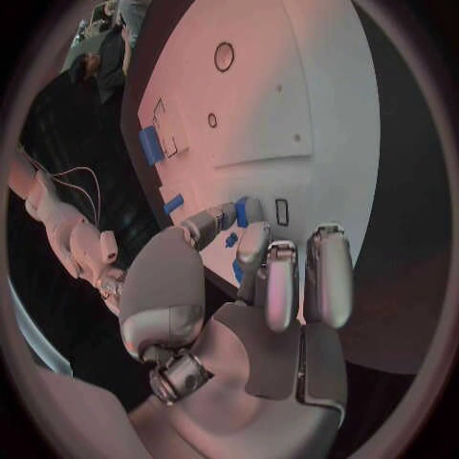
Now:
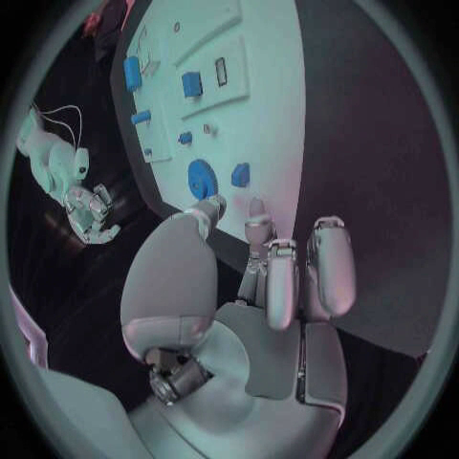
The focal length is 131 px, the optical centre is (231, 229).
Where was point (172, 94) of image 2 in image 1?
[210, 192]
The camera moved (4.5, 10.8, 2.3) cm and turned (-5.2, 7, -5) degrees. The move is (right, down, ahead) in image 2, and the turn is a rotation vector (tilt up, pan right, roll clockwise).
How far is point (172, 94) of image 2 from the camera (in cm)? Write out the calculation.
In image 1: (210, 192)
Lens distortion: too large to triangulate
Depth by eye ≈ 14.9 cm
